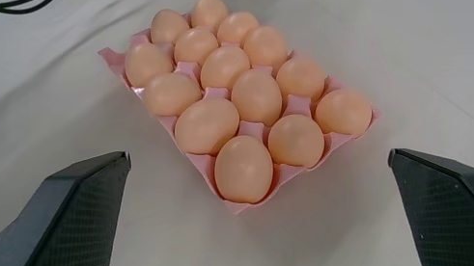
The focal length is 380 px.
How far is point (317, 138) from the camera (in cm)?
26.7
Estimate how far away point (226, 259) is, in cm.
24.8
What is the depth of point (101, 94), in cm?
36.8
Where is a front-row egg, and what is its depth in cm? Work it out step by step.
Position in the image: (296, 143)
Edge pixels: (269, 137), (323, 143)
Span in the image = sqrt((323 - 269)^2 + (143 - 137)^2) = 54 px
Actual span ≈ 3.8 cm
Depth = focal length * actual span / span in the image = 380 * 3.8 / 54 = 26.7 cm
